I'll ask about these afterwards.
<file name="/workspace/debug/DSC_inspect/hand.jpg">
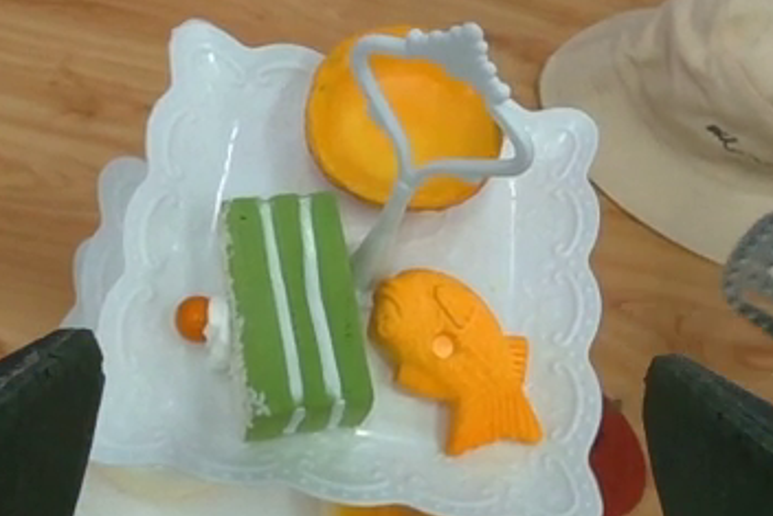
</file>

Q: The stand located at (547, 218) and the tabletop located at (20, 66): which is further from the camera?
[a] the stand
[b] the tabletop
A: b
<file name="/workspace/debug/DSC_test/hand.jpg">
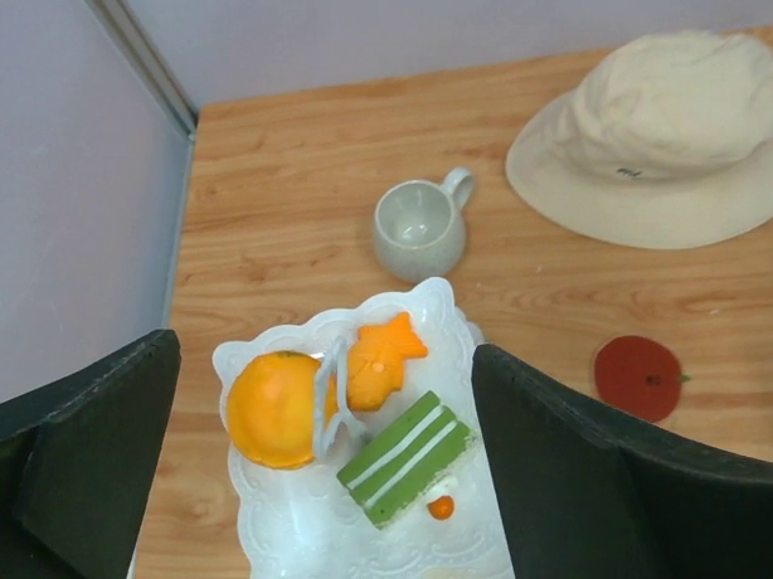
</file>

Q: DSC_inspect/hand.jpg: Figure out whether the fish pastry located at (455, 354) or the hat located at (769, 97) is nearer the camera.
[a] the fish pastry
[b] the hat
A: a
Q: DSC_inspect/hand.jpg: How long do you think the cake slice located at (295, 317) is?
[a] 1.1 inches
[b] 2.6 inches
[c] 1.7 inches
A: b
